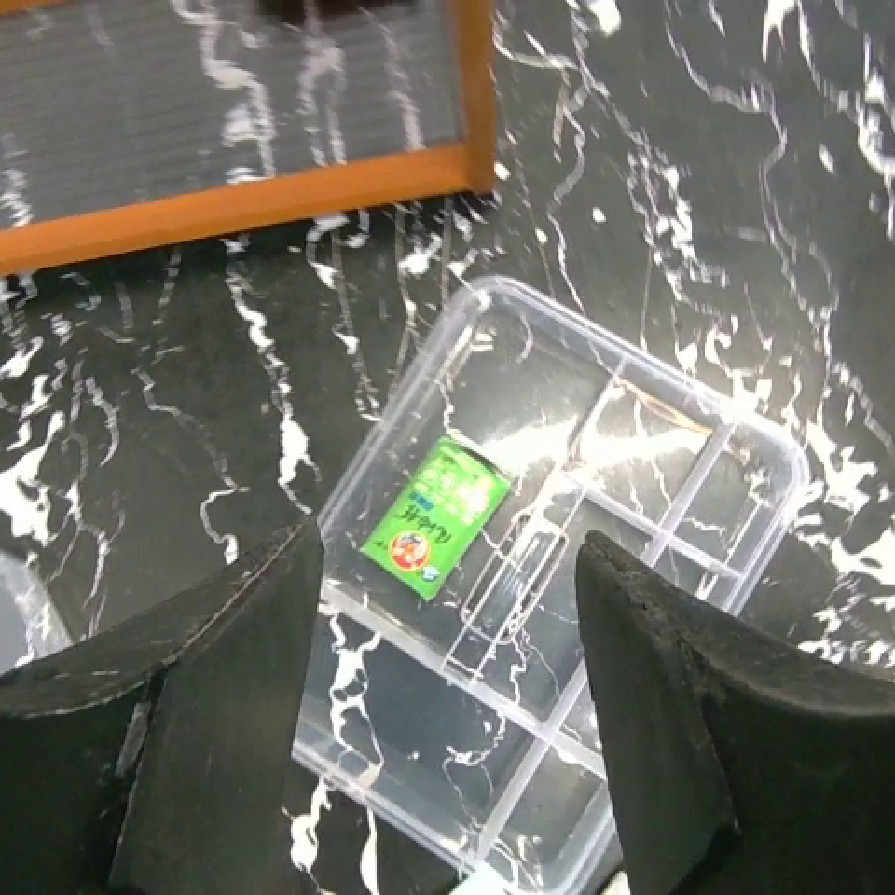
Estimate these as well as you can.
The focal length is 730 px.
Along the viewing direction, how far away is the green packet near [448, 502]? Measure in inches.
11.3 in.
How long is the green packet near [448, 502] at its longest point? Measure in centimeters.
5.7 cm.
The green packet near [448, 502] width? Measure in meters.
0.034 m.
